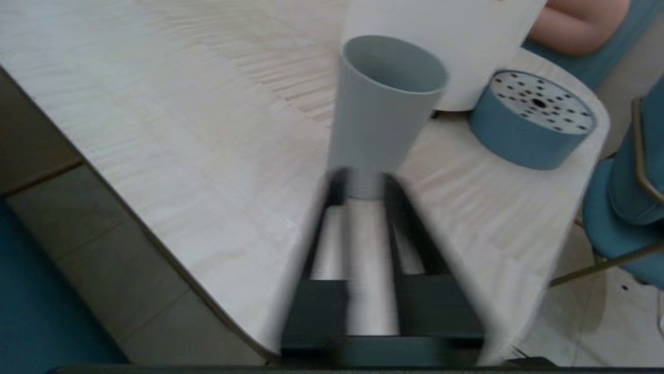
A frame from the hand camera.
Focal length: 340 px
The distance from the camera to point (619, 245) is 83.5 centimetres.
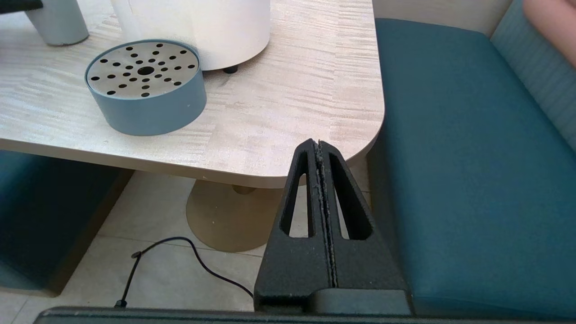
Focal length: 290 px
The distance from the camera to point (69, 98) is 35.0 centimetres.
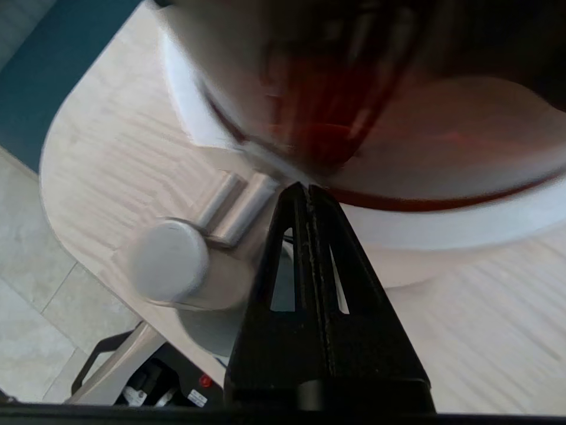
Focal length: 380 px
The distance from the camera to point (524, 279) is 31.4 centimetres.
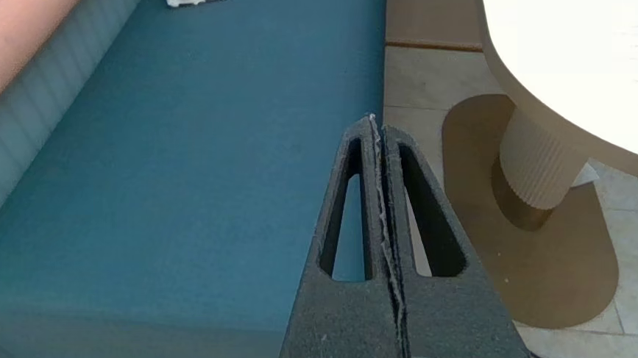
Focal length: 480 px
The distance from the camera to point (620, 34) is 42.1 centimetres.
